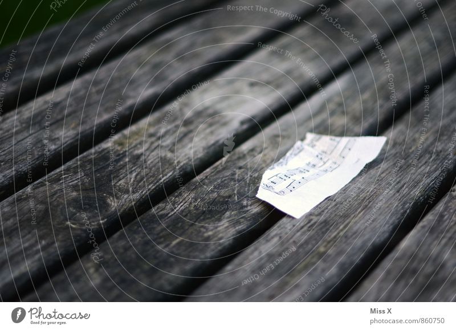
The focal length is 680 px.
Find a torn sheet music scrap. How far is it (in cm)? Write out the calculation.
Pixel: (316, 170)
Edge pixels: (261, 199), (382, 136)
Apparent span = √((382 - 261)² + (199 - 136)²) = 136 px
Actual span ≈ 7.5 cm
Distance from the camera = focal length · actual span / apparent span = 680 · 7.5 / 136 = 37.5 cm
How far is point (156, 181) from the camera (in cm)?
36.6
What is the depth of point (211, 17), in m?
0.487
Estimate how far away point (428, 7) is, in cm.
49.3
